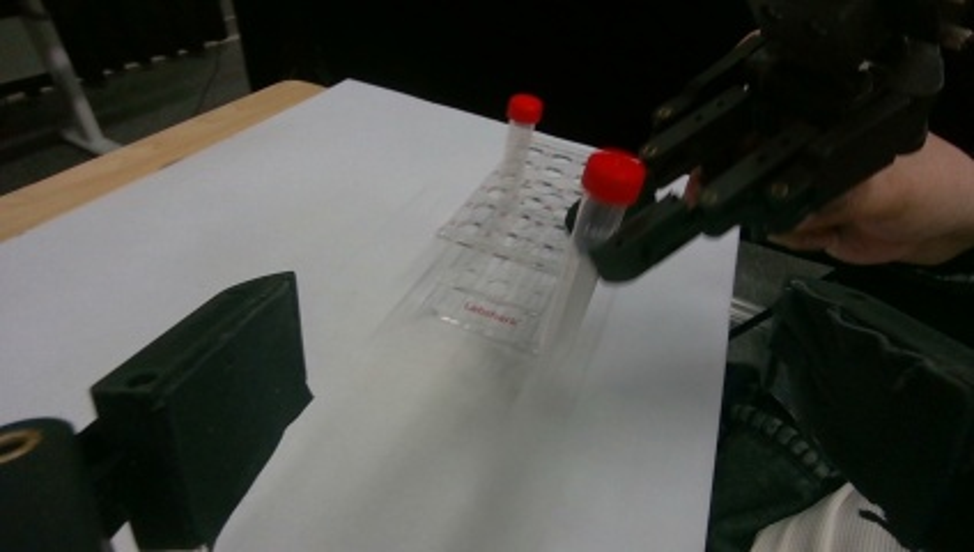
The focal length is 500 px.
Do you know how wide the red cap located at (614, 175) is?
2.0 centimetres
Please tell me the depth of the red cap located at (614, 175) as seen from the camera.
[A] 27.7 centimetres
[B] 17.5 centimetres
B
